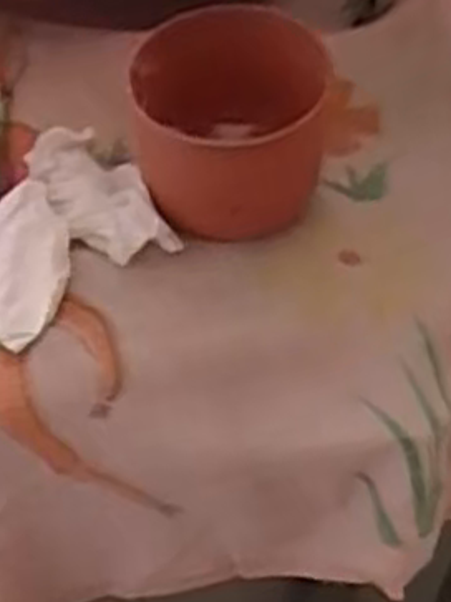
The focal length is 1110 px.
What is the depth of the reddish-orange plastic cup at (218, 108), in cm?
58.7
